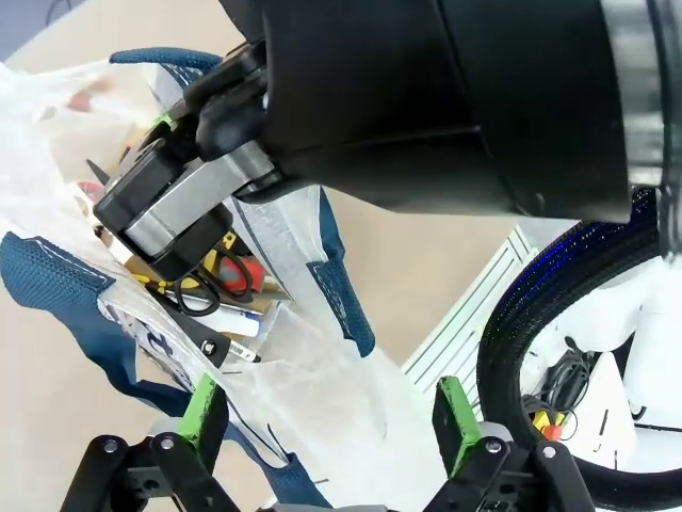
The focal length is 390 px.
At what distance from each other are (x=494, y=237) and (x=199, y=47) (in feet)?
1.513

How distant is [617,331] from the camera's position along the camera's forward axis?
0.499 m

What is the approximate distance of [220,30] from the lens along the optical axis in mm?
373

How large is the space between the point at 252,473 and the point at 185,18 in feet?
1.734

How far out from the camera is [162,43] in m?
0.347

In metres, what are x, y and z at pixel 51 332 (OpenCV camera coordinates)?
(-0.295, 0.072, 0.312)

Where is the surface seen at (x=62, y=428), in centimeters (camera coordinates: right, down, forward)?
(-30.0, 18.0, 31.1)

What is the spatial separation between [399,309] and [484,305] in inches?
10.15

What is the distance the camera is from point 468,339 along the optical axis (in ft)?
2.046

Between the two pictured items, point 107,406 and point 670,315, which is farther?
point 670,315

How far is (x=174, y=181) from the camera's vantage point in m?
0.091

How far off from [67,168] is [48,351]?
188mm

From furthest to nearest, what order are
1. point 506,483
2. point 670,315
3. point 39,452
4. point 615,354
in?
point 615,354, point 670,315, point 39,452, point 506,483

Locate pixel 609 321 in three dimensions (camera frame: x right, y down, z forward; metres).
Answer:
(0.423, 0.095, 0.502)

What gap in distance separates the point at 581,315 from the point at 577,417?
387 millimetres

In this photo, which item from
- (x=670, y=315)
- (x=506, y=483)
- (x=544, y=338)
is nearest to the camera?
(x=506, y=483)

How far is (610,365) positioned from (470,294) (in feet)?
1.796

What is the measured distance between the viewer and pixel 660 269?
44.5cm

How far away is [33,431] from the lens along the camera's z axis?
0.970 feet

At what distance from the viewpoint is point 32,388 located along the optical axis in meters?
0.300

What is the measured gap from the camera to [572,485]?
2.90 inches

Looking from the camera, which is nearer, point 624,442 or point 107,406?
point 107,406

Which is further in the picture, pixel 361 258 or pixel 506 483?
pixel 361 258
